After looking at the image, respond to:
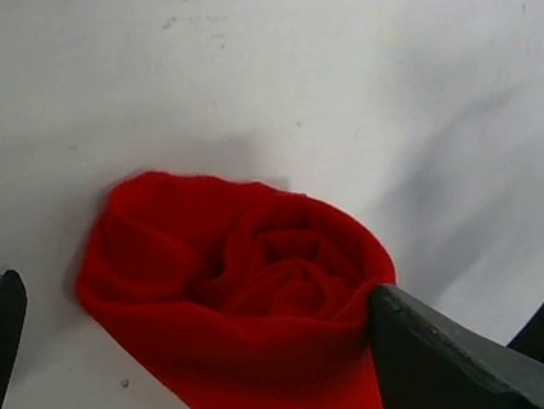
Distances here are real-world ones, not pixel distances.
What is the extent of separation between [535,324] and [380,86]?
0.119m

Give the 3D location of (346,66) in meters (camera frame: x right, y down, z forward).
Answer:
(0.030, -0.056, 0.249)

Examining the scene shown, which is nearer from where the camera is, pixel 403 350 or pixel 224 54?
pixel 403 350

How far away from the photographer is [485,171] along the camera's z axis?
15.15 inches

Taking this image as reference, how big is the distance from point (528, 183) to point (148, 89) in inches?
14.19

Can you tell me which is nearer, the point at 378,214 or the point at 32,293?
the point at 32,293

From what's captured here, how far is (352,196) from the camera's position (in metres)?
0.267

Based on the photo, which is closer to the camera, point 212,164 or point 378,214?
point 212,164

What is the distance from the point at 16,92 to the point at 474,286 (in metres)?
0.336

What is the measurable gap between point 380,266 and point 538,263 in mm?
392

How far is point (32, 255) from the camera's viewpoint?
15.0 cm

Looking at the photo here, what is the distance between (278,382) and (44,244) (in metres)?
0.070

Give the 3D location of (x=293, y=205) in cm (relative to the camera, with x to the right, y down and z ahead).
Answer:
(0.6, 0.0, 18.9)

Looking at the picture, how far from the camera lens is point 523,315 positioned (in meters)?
0.497

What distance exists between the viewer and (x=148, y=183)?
170 millimetres

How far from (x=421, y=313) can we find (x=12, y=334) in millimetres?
93

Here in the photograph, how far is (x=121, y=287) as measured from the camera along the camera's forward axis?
0.156 meters

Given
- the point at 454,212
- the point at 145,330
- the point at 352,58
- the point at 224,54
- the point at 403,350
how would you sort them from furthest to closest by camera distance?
1. the point at 454,212
2. the point at 352,58
3. the point at 224,54
4. the point at 145,330
5. the point at 403,350

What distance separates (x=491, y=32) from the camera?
0.359 metres

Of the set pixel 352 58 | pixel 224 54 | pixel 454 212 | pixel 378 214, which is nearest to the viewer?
pixel 224 54

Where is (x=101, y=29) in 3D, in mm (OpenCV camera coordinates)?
(-46, -47, 157)

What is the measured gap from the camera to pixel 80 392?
0.551 feet

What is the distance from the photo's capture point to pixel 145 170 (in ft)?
0.575
